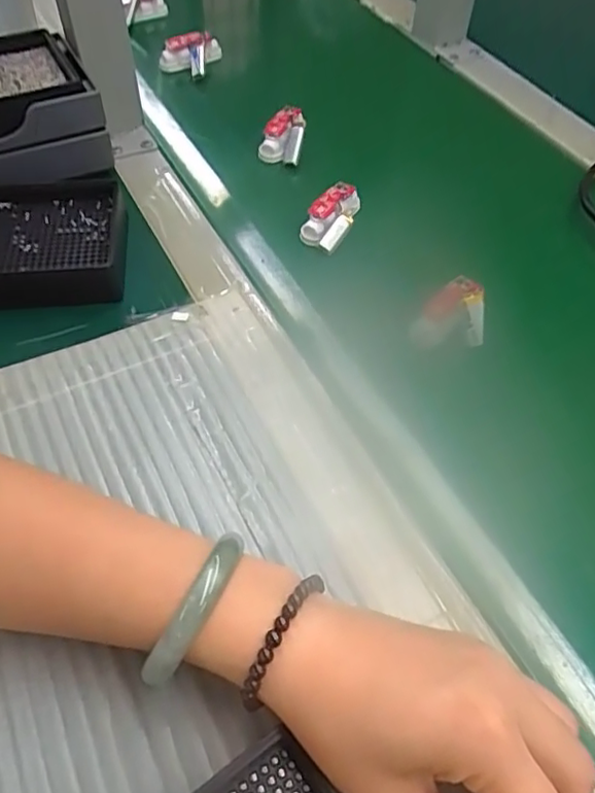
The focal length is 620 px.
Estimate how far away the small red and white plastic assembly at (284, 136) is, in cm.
50.5
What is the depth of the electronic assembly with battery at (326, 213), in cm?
45.1
